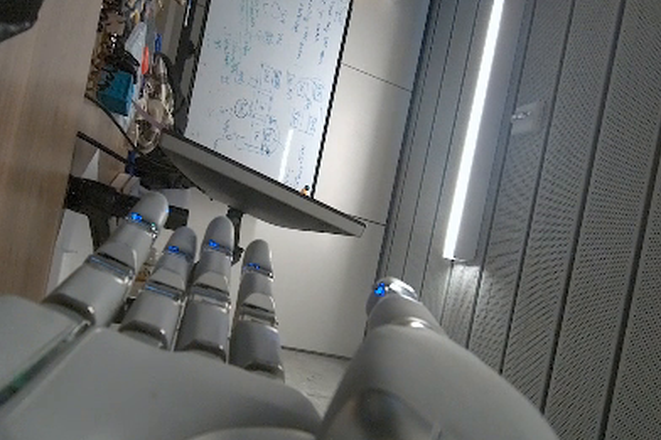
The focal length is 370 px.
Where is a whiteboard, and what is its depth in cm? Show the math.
Pixel: (277, 19)
Edge pixels: (200, 55), (334, 82)
Span in pixels = sqrt((334 - 200)^2 + (82 - 55)^2) = 137 px
Real span: about 75.9 cm
Depth = focal length * real span / span in pixels = 370 * 75.9 / 137 = 205.0 cm
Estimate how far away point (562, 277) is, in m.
1.416
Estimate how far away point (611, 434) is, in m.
1.179
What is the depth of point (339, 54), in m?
2.168
